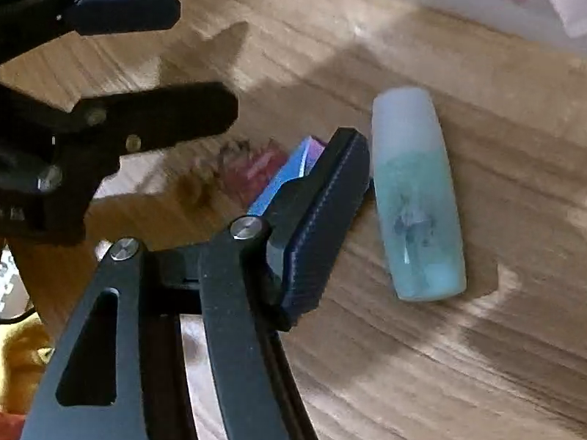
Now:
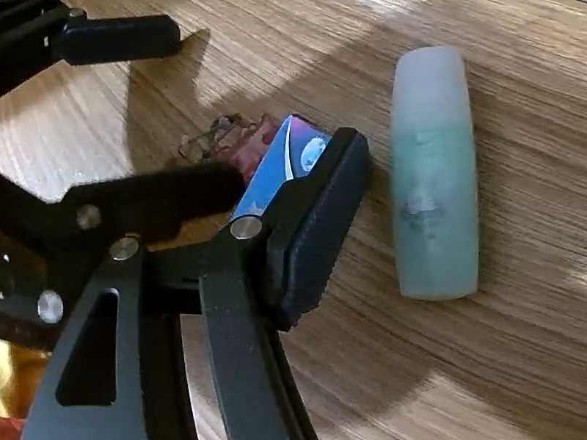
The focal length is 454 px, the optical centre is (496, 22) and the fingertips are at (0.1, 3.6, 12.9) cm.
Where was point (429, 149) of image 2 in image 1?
[417, 174]
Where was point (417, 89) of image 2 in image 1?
[398, 124]
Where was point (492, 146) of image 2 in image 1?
[472, 172]
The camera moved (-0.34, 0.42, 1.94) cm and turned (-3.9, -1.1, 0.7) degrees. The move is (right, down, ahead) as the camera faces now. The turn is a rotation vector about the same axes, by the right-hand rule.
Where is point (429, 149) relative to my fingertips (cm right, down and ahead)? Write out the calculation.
In image 1: (417, 174)
Lens distortion: small
Corrected for the turn = (417, 174) rotated by (3.9, 1.1, -0.7) degrees = (429, 141)
Shift in y = 141 - 149 = -8 px, too small to triangulate
Estimated depth: about 11.6 cm
Right of the camera: about -1.8 cm
Down from the camera: about 3.4 cm
Offset = (right, down, depth) - fingertips = (-1.8, 3.4, 11.6) - (0.1, 3.6, 12.9) = (-1.9, -0.2, -1.3) cm
Would the fingertips close on that exact spot? yes
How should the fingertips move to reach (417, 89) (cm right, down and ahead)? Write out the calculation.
In image 1: (398, 124)
Lens distortion: small
Corrected for the turn = (398, 124) rotated by (3.9, 1.1, -0.7) degrees = (409, 93)
Shift in x = 409 - 417 = -8 px, too small to triangulate
Estimated depth: about 12.8 cm
Right of the camera = (x - centre x) * depth / focal length = (417 - 496) * 12.8 / 454 = -2.2 cm
Down from the camera = (y - centre y) * depth / focal length = (89 - 22) * 12.8 / 454 = 1.9 cm
Offset = (right, down, depth) - fingertips = (-2.2, 1.9, 12.8) - (0.1, 3.6, 12.9) = (-2.3, -1.7, -0.1) cm
Would the fingertips close on that exact spot? maybe
